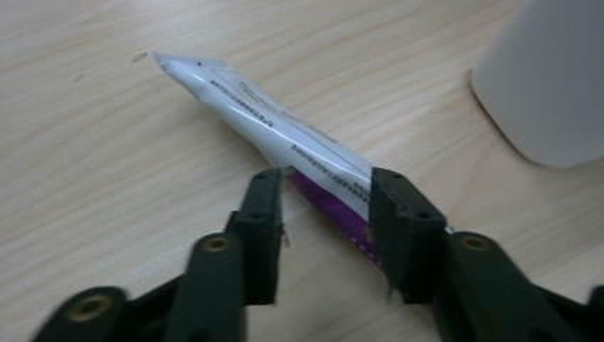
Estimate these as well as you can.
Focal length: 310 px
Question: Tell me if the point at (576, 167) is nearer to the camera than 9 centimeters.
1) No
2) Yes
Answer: 1

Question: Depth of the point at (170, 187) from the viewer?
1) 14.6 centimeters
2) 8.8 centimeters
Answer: 1

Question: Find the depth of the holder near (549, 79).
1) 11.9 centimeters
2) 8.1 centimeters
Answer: 1

